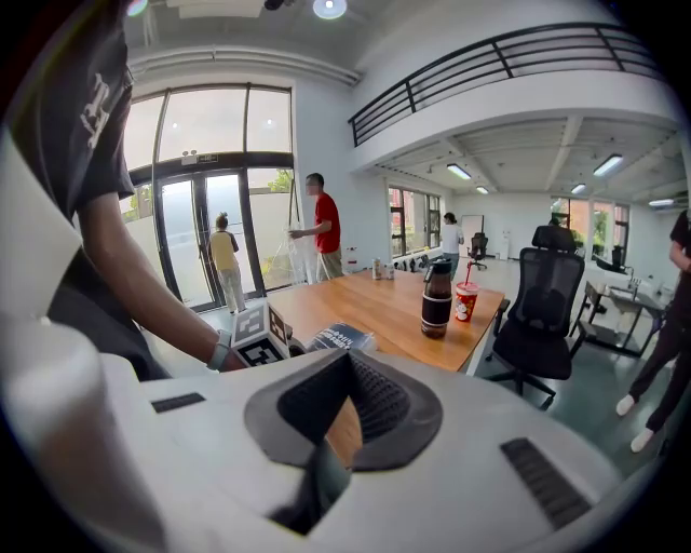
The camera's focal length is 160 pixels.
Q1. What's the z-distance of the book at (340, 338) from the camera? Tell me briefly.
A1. Close to 0.47 m.

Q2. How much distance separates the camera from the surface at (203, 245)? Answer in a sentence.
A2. I'd estimate 2.29 m.

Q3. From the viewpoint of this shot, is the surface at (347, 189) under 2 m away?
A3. no

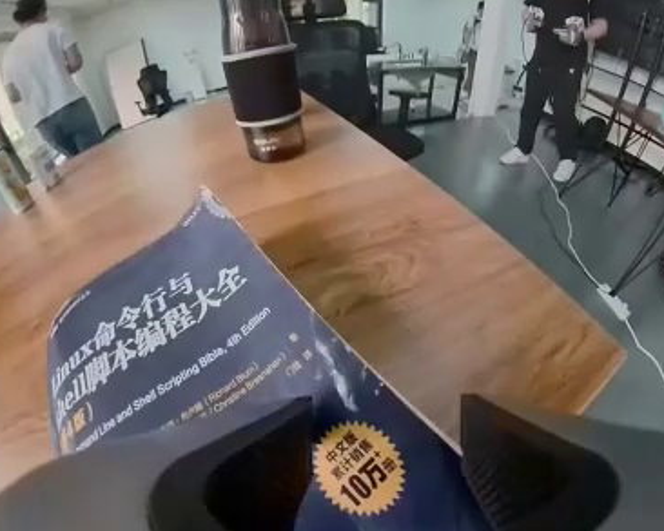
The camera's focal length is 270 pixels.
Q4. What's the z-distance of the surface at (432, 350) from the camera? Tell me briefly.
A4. Close to 0.16 m.

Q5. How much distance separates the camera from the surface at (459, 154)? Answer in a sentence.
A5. I'd estimate 2.00 m.

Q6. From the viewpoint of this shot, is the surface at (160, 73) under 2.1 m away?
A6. no

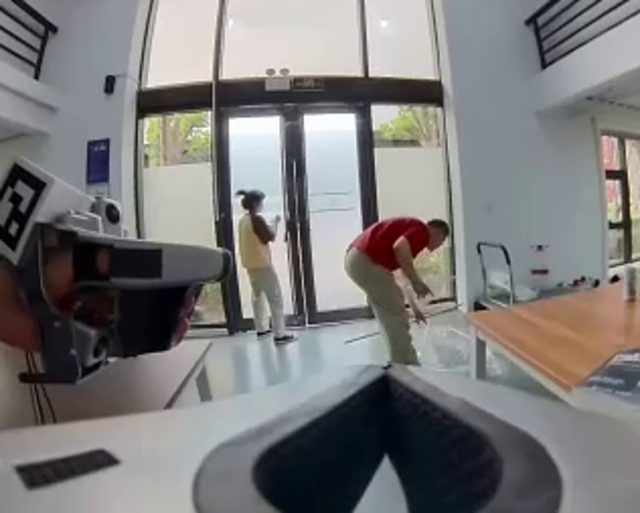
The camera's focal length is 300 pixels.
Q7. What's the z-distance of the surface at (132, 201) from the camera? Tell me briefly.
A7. Close to 3.27 m.

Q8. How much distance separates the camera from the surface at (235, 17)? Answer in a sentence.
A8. I'd estimate 3.08 m.

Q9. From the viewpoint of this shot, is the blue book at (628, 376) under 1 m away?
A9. yes

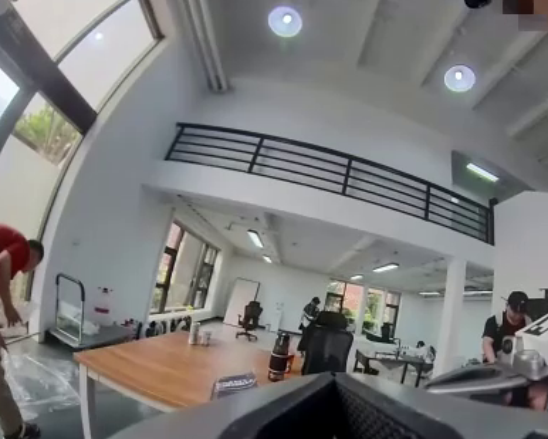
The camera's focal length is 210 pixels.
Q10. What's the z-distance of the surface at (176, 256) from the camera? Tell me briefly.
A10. Close to 5.47 m.

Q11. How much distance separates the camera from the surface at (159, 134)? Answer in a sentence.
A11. I'd estimate 3.67 m.

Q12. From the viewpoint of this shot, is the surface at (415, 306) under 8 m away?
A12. yes

